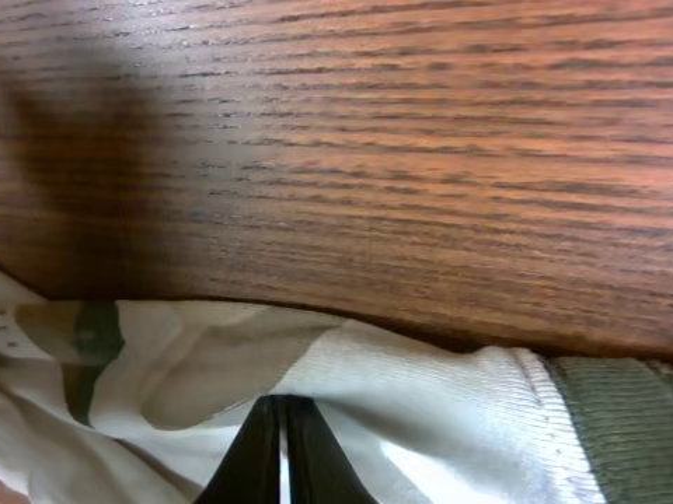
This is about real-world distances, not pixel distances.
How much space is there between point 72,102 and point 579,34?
0.105 metres

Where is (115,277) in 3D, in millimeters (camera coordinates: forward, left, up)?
(115, 58, -7)

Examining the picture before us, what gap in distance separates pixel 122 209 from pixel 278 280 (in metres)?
0.044

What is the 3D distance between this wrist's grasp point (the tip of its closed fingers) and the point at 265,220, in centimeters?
4.2

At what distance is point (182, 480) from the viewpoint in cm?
12.1

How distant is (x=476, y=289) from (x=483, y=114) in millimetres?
32

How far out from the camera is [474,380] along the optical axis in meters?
0.085

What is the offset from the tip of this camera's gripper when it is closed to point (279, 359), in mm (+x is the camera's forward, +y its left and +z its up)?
(2, 3, 12)

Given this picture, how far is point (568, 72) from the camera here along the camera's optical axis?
0.076 meters

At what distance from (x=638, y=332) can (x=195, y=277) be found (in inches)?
3.55

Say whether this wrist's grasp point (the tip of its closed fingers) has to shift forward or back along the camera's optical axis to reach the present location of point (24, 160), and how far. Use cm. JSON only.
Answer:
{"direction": "forward", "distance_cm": 1.8}

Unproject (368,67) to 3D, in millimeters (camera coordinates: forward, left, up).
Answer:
(83, -6, 34)

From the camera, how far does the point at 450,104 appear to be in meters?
0.082

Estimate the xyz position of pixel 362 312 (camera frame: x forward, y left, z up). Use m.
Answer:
(0.098, -0.005, -0.013)

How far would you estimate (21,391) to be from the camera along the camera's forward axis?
0.380ft

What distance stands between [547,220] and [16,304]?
135mm

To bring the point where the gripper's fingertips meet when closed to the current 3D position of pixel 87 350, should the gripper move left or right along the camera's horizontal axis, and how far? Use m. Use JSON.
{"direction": "left", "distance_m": 0.054}

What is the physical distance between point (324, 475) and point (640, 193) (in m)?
0.066

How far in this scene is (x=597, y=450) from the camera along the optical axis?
79 millimetres

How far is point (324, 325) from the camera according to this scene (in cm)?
9.7

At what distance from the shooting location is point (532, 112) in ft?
0.258

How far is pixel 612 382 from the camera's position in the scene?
0.266 ft
